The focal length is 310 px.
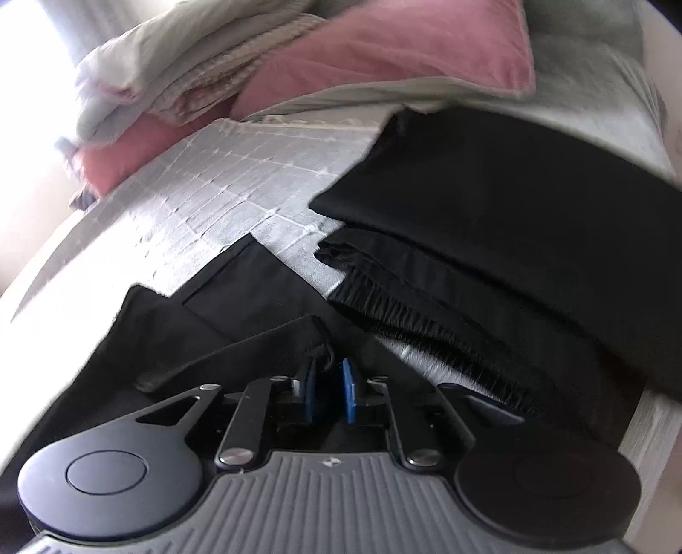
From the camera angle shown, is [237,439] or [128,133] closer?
[237,439]

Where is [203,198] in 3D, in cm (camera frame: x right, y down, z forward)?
(-18.4, -13.3, 42.0)

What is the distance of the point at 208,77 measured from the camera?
1.903ft

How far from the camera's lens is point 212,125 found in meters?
0.63

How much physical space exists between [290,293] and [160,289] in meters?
0.17

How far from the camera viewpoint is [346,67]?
1.461ft

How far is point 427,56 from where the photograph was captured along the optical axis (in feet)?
1.15

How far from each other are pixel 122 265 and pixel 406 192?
0.40 meters

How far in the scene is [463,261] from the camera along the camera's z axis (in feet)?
0.51

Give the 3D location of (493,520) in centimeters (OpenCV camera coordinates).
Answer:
(2.6, 3.7, 3.7)

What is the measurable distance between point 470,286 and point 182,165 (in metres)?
0.65

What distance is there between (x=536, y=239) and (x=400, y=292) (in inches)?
3.44

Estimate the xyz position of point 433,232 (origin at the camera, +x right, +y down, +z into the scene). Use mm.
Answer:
(60, -35, 179)

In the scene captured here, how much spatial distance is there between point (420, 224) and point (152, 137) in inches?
28.63

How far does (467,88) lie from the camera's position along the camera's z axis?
0.34 meters

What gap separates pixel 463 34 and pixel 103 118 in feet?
2.23

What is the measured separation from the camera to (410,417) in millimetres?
73

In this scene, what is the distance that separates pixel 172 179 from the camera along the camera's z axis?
1.837ft

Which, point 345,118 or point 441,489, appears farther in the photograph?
point 345,118

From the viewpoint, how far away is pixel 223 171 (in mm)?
461

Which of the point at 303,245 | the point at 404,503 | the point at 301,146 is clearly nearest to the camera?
the point at 404,503

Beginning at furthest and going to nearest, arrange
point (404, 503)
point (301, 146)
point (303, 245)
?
1. point (301, 146)
2. point (303, 245)
3. point (404, 503)

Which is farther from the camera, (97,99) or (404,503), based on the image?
(97,99)
